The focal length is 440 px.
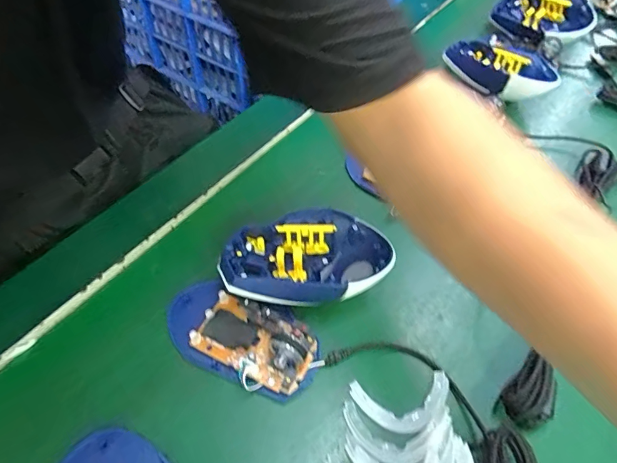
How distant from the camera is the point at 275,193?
15.68 inches

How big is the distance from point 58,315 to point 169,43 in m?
0.52

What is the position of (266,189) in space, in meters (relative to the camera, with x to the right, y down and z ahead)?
(-0.038, -0.038, 0.398)

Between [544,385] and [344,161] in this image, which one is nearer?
[544,385]

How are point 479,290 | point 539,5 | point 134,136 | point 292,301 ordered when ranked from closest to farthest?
1. point 479,290
2. point 292,301
3. point 134,136
4. point 539,5

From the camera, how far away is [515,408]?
28.1 centimetres

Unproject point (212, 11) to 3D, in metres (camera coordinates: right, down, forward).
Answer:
(-0.130, -0.298, 0.598)

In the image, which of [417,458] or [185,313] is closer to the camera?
[417,458]

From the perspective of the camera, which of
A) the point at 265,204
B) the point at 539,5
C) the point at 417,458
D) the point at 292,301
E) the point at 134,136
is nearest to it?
the point at 417,458

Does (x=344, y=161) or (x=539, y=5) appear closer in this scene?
(x=344, y=161)

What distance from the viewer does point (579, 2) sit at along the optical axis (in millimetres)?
541

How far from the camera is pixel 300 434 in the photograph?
0.903ft

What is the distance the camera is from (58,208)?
39.5 cm

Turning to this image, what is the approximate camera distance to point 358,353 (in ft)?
1.03

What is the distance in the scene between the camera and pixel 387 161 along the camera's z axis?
242mm

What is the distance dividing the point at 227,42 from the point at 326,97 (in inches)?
17.95

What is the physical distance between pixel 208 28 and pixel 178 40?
8.3 centimetres

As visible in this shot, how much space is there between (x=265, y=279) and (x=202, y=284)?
5.8cm

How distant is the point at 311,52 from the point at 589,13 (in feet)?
1.59

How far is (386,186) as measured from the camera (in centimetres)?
25.7

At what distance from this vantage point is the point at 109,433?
267 mm

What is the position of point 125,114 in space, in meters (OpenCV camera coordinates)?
(-0.184, -0.117, 0.439)

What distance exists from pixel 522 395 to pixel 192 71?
2.124 feet
